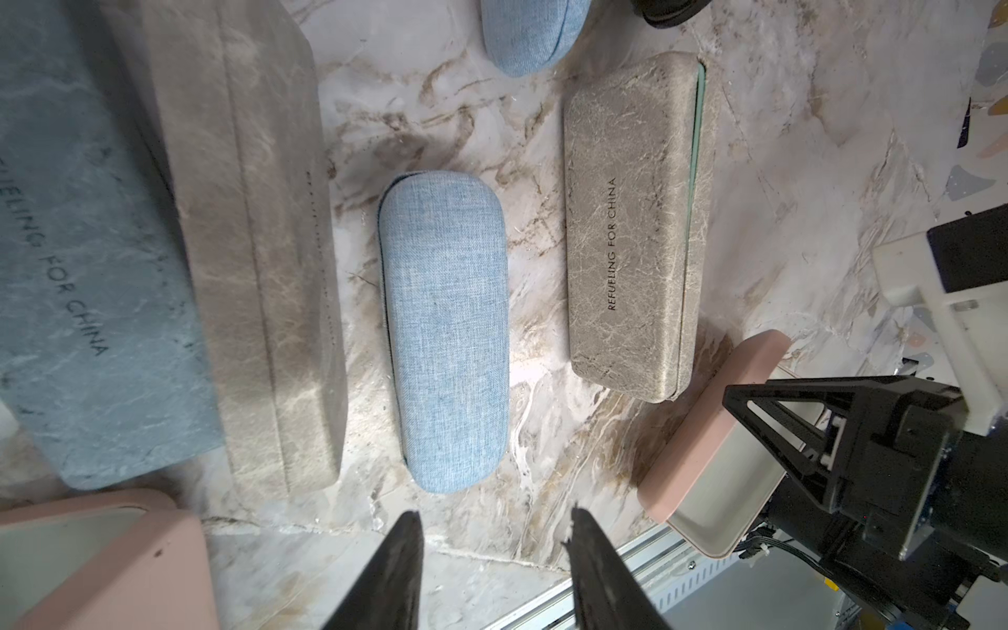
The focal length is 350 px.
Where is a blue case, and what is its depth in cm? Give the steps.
Position in the image: (442, 239)
Endpoints: (436, 172), (464, 488)
Size in pixels = sqrt((464 - 436)**2 + (488 - 172)**2) = 317 px
Physical size ~ 15.4 cm
Depth = focal length * physical size / size in pixels = 350 * 15.4 / 317 = 17.0 cm
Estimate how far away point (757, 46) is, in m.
0.243
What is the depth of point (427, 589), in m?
0.250
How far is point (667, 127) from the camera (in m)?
0.156
